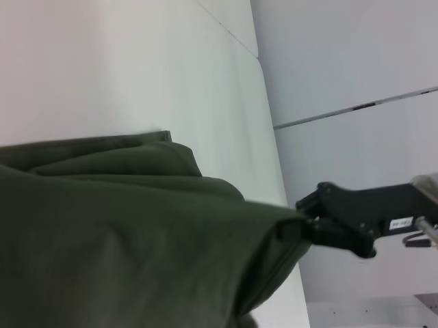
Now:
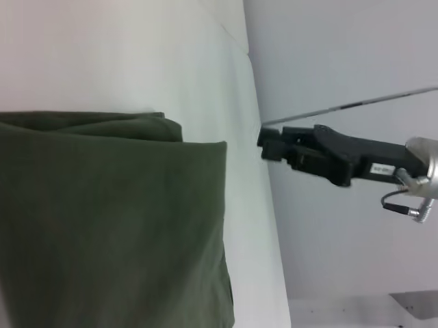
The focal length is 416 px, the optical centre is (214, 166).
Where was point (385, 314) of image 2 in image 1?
[409, 314]
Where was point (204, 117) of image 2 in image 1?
[212, 127]
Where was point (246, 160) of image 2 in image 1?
[258, 166]
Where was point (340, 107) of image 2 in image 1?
[352, 108]
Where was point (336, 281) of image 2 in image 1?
[354, 284]
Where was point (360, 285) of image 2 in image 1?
[379, 288]
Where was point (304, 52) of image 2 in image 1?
[314, 54]
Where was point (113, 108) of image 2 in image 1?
[119, 128]
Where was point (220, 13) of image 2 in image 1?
[226, 20]
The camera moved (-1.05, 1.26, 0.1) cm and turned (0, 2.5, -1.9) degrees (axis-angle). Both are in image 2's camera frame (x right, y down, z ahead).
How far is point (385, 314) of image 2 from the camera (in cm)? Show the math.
Match in image 1: (409, 314)
Lens distortion: small
Corrected for the turn = (409, 314) rotated by (0, -2.5, 1.9) degrees = (382, 317)
Disparity in x = 382 − 385 = -3 px, too small to triangulate
Depth by eye ≈ 171.0 cm
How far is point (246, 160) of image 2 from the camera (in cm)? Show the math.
Match in image 1: (258, 166)
Lens distortion: small
Corrected for the turn = (258, 166) rotated by (0, -2.5, 1.9) degrees = (240, 167)
Disparity in y = 167 − 160 = 7 px, too small to triangulate
Depth by eye ≈ 70.3 cm
